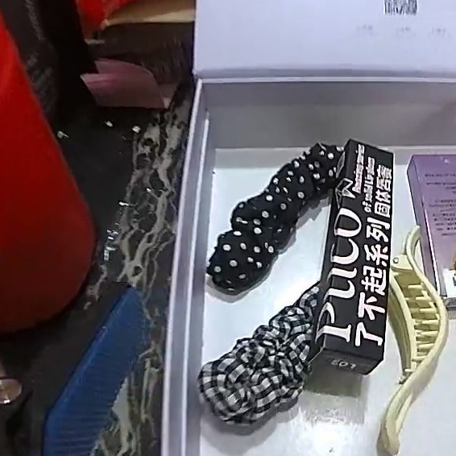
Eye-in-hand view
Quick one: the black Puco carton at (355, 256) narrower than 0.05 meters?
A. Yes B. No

A. Yes

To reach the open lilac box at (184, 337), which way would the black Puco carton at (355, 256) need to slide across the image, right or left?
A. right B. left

B. left

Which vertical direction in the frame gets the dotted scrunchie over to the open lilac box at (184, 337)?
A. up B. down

B. down

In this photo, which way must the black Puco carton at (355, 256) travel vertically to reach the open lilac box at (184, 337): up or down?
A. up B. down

B. down

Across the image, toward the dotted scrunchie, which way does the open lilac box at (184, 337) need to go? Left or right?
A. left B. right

B. right

